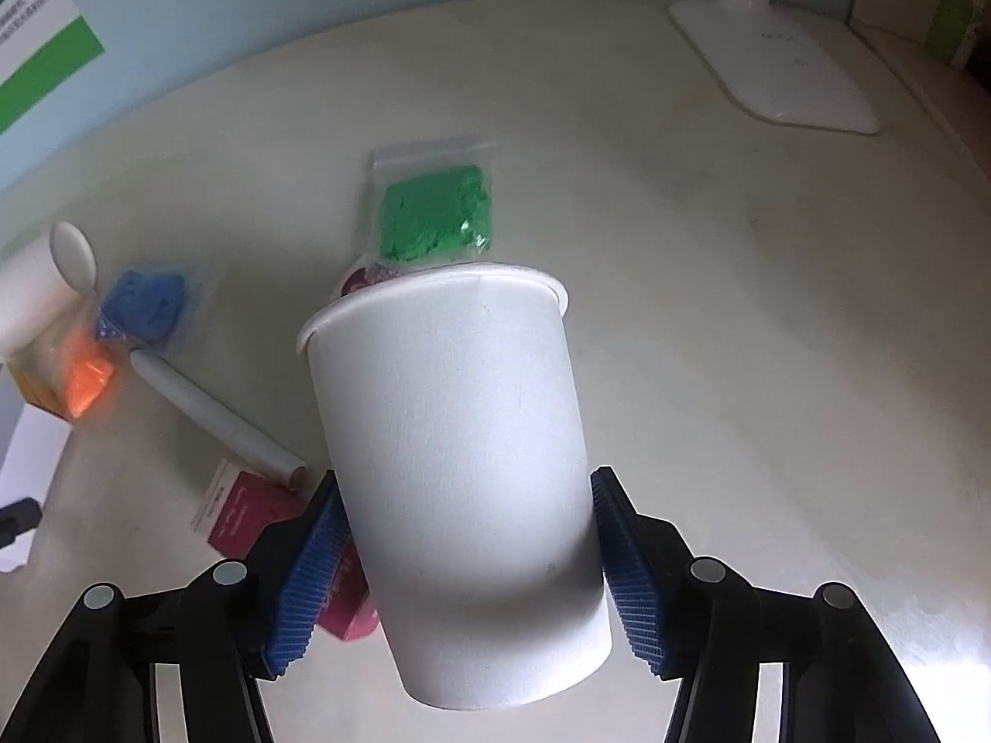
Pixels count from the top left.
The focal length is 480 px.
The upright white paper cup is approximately 51 mm in width.
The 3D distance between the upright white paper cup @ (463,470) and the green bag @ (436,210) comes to 130 mm.
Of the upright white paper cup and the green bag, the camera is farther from the green bag.
